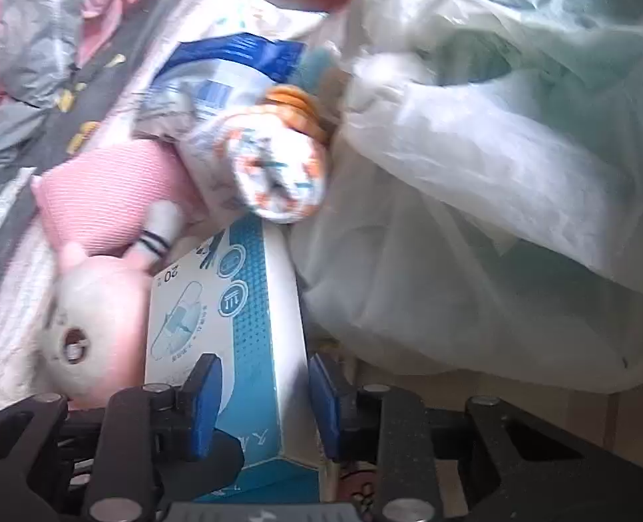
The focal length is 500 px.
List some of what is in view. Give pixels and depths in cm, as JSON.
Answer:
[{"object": "blue box", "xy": [249, 323], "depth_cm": 15.1}, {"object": "pink plush toy", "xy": [96, 323], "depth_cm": 22.6}]

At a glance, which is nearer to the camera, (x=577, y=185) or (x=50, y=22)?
(x=577, y=185)

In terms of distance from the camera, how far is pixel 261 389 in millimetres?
133

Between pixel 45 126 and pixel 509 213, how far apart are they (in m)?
0.816

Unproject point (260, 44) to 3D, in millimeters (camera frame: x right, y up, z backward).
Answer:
(-38, 143, -306)

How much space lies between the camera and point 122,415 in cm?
7.8

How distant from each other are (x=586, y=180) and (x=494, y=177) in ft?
0.078

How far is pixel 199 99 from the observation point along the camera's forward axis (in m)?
0.306

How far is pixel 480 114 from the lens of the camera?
0.405ft

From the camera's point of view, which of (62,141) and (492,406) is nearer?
(492,406)

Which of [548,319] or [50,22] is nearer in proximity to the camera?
[548,319]

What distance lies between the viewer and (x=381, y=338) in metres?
0.167

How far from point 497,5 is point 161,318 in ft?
0.536

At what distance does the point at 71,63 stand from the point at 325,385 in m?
0.918

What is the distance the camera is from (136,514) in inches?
2.11

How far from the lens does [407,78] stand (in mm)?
150

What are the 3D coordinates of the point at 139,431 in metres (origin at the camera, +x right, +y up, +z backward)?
(-0.029, -0.028, -0.073)

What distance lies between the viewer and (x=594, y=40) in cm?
10.9
